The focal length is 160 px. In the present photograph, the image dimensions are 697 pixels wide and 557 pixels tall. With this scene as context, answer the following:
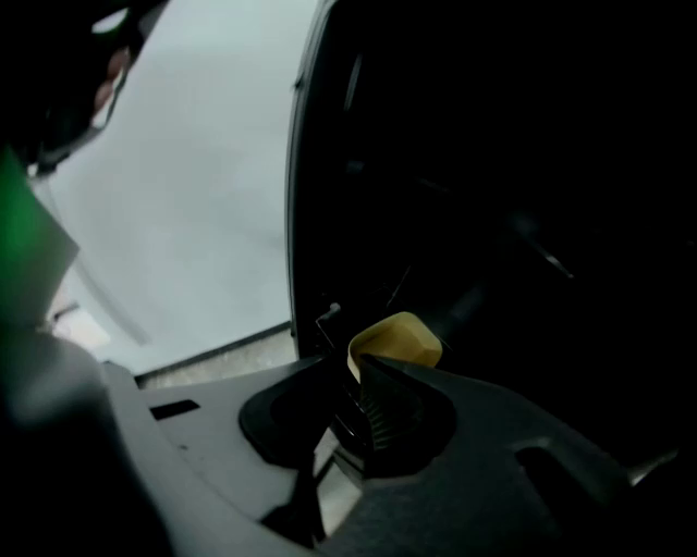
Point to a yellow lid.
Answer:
(393, 339)

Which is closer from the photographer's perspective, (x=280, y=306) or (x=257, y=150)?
(x=257, y=150)

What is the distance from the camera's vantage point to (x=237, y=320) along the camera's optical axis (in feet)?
2.227

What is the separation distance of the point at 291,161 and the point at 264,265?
0.547 metres

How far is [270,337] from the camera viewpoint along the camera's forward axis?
2.890 ft

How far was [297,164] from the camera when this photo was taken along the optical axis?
0.448 ft

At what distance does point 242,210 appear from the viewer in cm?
43.0

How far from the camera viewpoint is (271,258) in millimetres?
602

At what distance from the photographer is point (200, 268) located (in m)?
0.441

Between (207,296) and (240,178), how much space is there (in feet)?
1.460

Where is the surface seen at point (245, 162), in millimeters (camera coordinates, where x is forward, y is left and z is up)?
(353, 283, 309)

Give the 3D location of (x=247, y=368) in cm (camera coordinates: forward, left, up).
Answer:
(71.9, 53.3, -49.0)

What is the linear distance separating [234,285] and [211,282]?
8.9 centimetres

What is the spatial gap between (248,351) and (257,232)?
68.6 centimetres

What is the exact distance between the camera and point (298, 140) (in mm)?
122

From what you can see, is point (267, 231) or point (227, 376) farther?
point (227, 376)

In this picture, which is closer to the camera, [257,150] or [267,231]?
[257,150]

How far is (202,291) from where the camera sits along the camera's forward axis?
48.6 centimetres
